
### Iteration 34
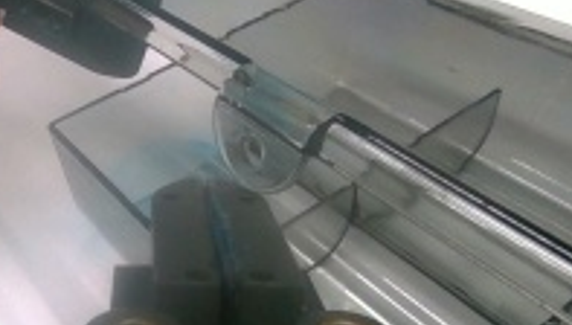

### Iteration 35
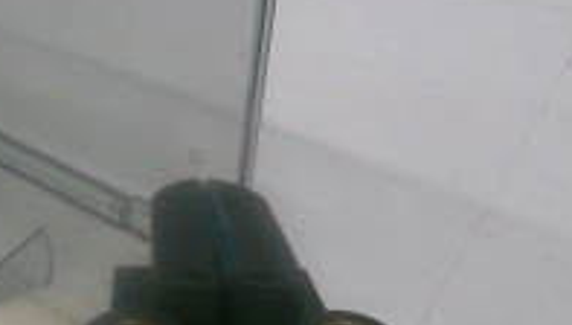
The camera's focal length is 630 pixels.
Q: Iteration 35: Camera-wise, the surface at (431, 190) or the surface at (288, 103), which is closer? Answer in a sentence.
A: Weighing the surface at (431, 190) against the surface at (288, 103) for camera distance, the nearer is the surface at (431, 190).
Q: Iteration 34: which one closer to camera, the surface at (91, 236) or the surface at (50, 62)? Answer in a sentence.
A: Between the surface at (91, 236) and the surface at (50, 62), the one closer to the camera is the surface at (91, 236).
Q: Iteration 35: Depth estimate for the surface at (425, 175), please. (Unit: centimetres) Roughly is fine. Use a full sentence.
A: The distance from the camera to the surface at (425, 175) comes out to 23 cm.
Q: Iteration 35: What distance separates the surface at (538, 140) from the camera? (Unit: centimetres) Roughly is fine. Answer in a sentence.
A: The z-distance from the camera to the surface at (538, 140) is 25 cm.
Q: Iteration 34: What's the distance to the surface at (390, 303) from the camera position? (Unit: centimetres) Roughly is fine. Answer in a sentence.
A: The surface at (390, 303) appears at a camera distance of 18 cm.
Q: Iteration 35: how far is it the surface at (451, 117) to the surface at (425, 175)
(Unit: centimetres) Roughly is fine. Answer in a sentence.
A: As the crow flies, the surface at (451, 117) to the surface at (425, 175) is 4 cm.
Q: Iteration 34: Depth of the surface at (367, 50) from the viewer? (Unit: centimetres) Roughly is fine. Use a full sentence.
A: The distance from the camera to the surface at (367, 50) comes out to 25 cm.
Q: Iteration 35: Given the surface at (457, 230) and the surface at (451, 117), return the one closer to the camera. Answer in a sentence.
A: Comparing the surface at (457, 230) with the surface at (451, 117), the nearer to the camera is the surface at (457, 230).
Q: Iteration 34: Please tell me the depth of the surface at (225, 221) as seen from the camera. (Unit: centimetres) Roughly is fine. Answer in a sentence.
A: The camera is separated from the surface at (225, 221) by 9 cm.
